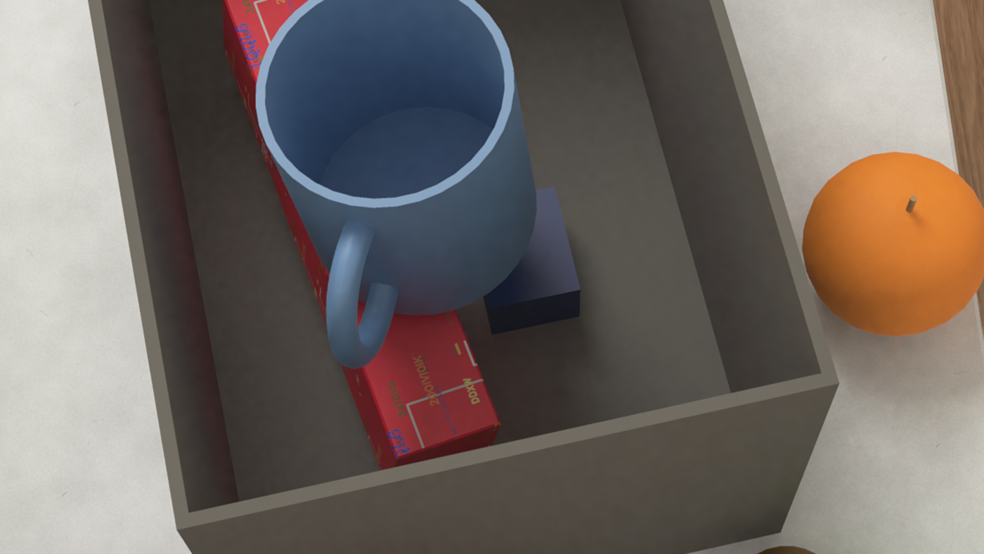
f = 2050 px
> Work out how far the mug seen at (395, 137) is from the camera's viewpoint. Round it.
About 75 cm.
> Report the depth value at the spot at pixel (612, 57). Round it.
About 84 cm.
> How far back from the lens is the spot at pixel (398, 41)? Round it.
About 70 cm.
> Determine the distance from the spot at pixel (224, 418) to the mug seen at (395, 137). Round it.
About 13 cm.
> How much distance separates the camera from the spot at pixel (665, 178)? Round it.
About 82 cm.
> Which one is deeper in the image, the spot at pixel (361, 2) or the spot at pixel (224, 418)?
The spot at pixel (224, 418).
> Quick one: depth of the spot at pixel (760, 335)? Round it.
About 70 cm.
> What depth would a depth sensor at the camera report for the spot at pixel (417, 71)? Round it.
About 72 cm.
